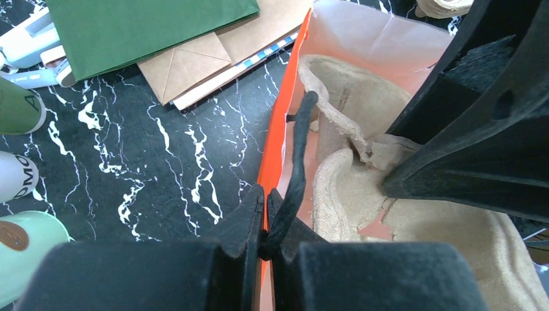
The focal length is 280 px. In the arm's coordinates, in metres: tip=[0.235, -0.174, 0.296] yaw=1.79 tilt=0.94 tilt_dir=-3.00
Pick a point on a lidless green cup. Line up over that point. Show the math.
Lidless green cup: pixel (21, 106)
Spot straight below the gripper: (246, 180)
Error right in the image: about -0.288 m
Error up in the image: about 0.093 m
Image right, in the arm's axes = (cos(yaw), sin(yaw)) = (cos(1.79), sin(1.79)) = (-0.217, 0.976)
Image up, in the arm's axes = (-sin(yaw), cos(yaw)) = (-0.976, -0.217)
Move = error right * image right + error up * image up = -0.288 * (-0.217, 0.976) + 0.093 * (-0.976, -0.217) = (-0.028, -0.301) m
Target = tip + move = (0.235, -0.174) + (-0.028, -0.301) = (0.207, -0.475) m
Length of the move = sqrt((-0.028)^2 + (-0.301)^2) = 0.302 m
Lined up before the move (within 0.02 m)? 0.302 >= 0.02, so no
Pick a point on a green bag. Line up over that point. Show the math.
Green bag: pixel (115, 32)
Spot straight below the gripper: (246, 180)
Error right in the image: about -0.181 m
Error up in the image: about 0.199 m
Image right, in the arm's axes = (cos(yaw), sin(yaw)) = (cos(1.79), sin(1.79)) = (-0.217, 0.976)
Image up, in the arm's axes = (-sin(yaw), cos(yaw)) = (-0.976, -0.217)
Move = error right * image right + error up * image up = -0.181 * (-0.217, 0.976) + 0.199 * (-0.976, -0.217) = (-0.155, -0.220) m
Target = tip + move = (0.235, -0.174) + (-0.155, -0.220) = (0.080, -0.394) m
Length of the move = sqrt((-0.155)^2 + (-0.220)^2) = 0.269 m
Lined up before the move (within 0.02 m)? 0.269 >= 0.02, so no
